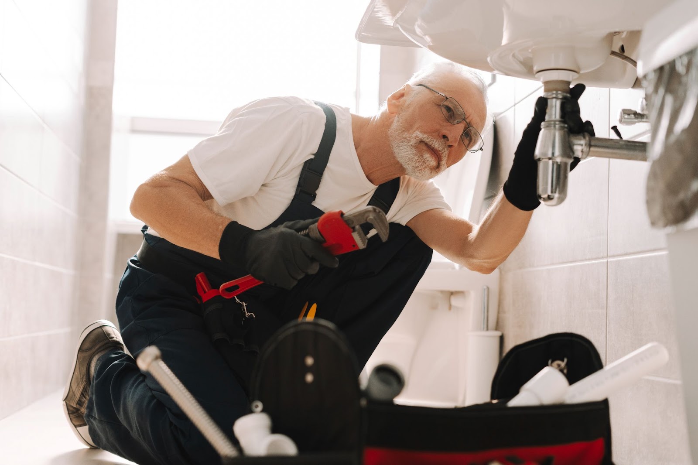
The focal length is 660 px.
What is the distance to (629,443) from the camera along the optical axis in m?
1.19

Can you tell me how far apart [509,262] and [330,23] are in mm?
1628

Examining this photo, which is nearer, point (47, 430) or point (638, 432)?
point (638, 432)

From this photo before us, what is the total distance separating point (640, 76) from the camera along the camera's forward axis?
707 mm

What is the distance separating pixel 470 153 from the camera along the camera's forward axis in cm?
207

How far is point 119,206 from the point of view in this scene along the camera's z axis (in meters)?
2.87

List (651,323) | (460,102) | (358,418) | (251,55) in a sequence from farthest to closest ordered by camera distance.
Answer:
(251,55), (460,102), (651,323), (358,418)

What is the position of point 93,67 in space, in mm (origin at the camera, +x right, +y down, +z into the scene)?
(-1073, -690, 2768)

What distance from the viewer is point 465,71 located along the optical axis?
137cm

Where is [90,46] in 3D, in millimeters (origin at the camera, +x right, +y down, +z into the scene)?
(-1089, -784, 2787)

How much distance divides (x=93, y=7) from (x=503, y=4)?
8.01ft

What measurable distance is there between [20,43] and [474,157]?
1.31 meters

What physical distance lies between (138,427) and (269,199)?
47 cm

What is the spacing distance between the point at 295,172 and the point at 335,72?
6.14 ft

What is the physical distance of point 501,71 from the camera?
1.06 m

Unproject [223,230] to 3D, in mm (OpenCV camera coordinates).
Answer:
(-192, -2, 1010)

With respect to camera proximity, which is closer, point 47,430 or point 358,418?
point 358,418

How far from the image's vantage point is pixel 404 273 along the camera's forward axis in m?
1.43

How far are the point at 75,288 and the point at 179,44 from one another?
1140 mm

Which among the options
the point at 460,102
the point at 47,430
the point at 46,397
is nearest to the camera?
the point at 460,102

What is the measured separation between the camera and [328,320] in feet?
4.53

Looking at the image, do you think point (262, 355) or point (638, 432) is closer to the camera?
point (262, 355)

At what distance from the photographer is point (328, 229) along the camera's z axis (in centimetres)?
94
